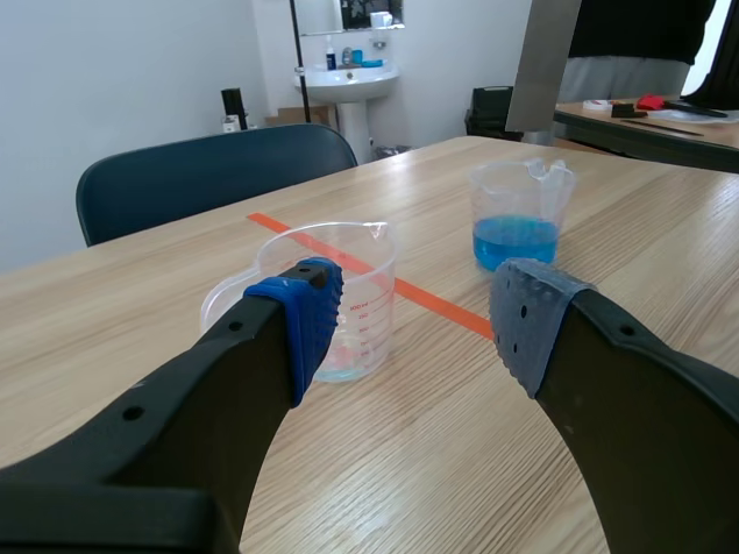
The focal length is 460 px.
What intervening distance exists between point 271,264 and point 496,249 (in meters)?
0.209

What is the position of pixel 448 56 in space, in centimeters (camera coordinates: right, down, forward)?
(42.9, -119.5, 248.3)

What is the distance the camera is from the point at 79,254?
1.766 ft

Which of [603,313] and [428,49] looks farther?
[428,49]

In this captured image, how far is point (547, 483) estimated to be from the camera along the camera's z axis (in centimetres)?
23.1

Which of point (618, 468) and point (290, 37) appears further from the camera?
point (290, 37)

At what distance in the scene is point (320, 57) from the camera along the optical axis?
2.496m

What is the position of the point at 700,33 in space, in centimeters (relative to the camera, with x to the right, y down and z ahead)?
(91.4, -67.5, 126.0)

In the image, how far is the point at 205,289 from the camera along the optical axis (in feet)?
1.450

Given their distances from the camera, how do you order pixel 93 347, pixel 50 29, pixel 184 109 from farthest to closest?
pixel 184 109
pixel 50 29
pixel 93 347

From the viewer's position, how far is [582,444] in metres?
0.104

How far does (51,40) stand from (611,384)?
7.718ft

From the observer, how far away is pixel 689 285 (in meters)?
0.389

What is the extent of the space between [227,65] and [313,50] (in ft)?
1.517

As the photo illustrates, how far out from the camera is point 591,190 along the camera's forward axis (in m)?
0.615

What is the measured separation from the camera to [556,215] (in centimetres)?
38.7

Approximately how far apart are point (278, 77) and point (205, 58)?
0.439 m
